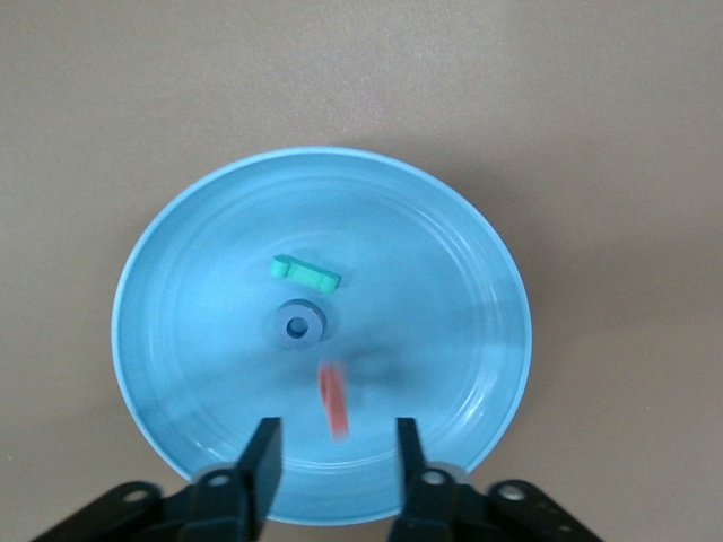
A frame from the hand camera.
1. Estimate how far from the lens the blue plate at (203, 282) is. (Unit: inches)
Approximately 8.4 in.
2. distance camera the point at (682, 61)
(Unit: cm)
Approximately 20.0 cm.
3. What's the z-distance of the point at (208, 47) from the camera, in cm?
Approximately 19.2 cm.
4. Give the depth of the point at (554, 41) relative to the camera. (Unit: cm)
Approximately 19.6 cm.
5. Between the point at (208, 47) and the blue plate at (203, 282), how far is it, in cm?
Approximately 10.7 cm.
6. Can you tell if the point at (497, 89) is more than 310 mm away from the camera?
No.
